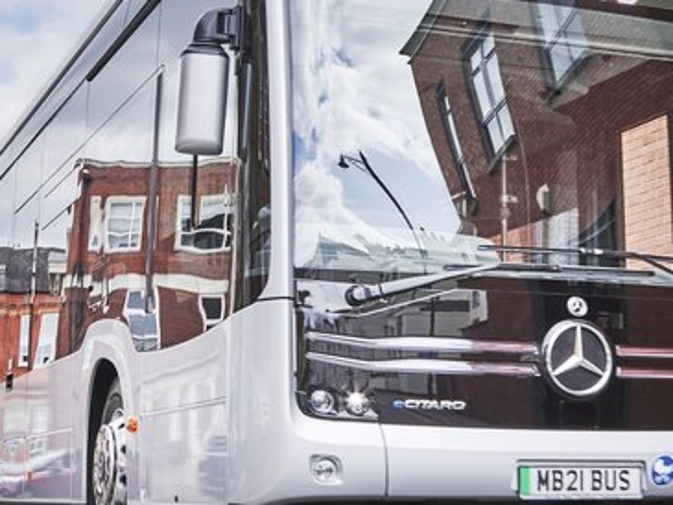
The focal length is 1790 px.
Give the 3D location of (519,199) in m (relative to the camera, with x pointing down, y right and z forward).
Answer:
(-0.22, 0.77, 7.57)

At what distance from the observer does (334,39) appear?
7481mm

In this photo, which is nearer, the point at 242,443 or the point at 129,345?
the point at 242,443

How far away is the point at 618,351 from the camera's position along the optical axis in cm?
745

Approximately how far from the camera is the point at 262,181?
7383 mm

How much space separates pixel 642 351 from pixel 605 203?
647mm

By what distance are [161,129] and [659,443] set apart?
119 inches

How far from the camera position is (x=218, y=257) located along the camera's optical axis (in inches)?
310

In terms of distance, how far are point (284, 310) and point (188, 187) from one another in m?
1.37

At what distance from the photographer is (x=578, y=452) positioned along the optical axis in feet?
24.0

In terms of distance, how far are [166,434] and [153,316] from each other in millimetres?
634

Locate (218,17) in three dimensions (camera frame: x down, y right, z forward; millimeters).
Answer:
(-1030, -517, 7840)

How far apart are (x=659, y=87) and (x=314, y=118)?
5.27 ft

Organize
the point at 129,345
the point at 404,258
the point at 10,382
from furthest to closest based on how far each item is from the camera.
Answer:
the point at 10,382
the point at 129,345
the point at 404,258

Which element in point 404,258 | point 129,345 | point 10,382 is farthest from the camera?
point 10,382

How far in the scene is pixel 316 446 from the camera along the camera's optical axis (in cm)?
706

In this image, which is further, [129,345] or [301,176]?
[129,345]

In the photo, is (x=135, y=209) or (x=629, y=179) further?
(x=135, y=209)

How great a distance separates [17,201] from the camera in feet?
42.5

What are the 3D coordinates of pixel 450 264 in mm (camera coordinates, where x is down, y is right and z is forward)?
(49, 468, 7322)

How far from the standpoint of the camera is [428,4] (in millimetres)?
7615

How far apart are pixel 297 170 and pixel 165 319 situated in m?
1.53

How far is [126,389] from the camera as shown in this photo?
30.0ft
